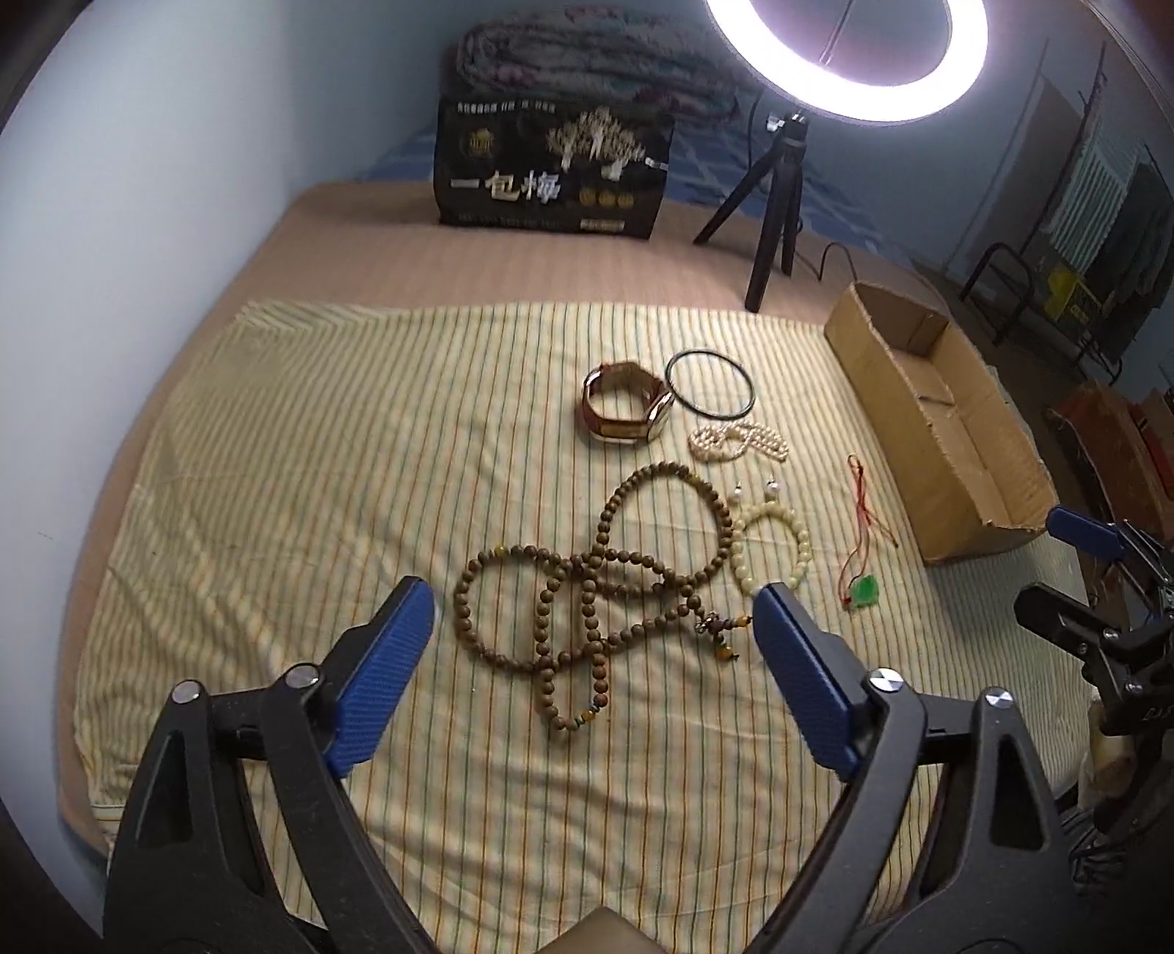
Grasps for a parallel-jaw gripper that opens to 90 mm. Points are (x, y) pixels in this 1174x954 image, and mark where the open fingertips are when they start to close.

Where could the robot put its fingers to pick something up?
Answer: [[566, 387], [682, 422]]

